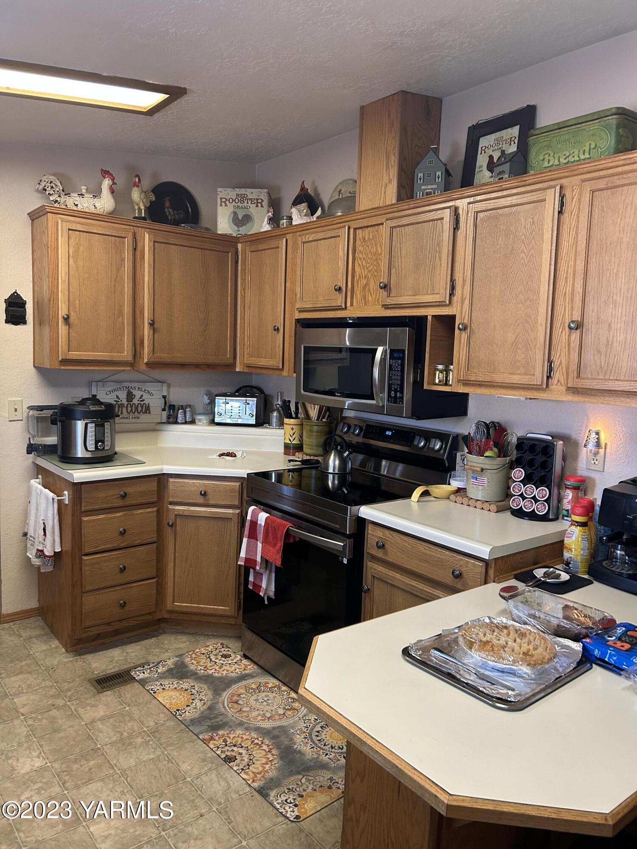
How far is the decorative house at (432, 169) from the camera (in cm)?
275.8
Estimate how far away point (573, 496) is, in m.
2.395
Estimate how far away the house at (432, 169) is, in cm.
275.8
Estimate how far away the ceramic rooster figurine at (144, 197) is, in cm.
343.9
